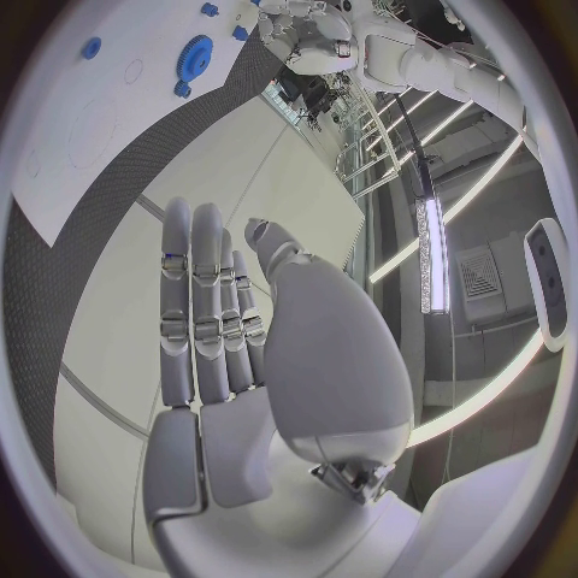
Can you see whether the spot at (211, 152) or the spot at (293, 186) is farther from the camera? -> My answer is the spot at (293, 186).
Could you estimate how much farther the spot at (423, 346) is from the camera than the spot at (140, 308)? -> Looks like 78.0 cm.
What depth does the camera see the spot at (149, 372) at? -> Its depth is about 96.3 cm.
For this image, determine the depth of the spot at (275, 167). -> That's 108.6 cm.
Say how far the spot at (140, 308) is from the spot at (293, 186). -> The distance is about 133.7 cm.
